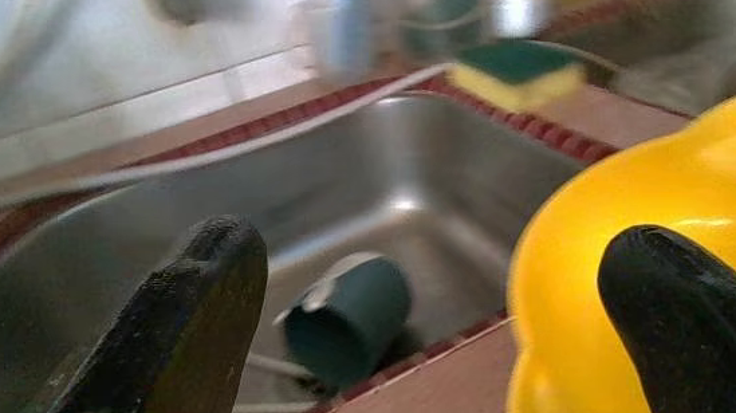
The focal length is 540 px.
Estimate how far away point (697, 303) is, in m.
0.075
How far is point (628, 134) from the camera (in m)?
0.361
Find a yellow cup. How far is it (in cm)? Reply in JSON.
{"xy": [731, 183], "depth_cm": 18.1}
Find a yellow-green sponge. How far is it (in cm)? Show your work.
Pixel: (519, 75)
Edge pixels: (449, 76), (585, 76)
Apparent size = 585 - 449 = 136 px
True size ≈ 11.2 cm
Distance from the camera = focal length · true size / apparent size = 540 · 11.2 / 136 = 44.5 cm
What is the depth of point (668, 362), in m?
0.080
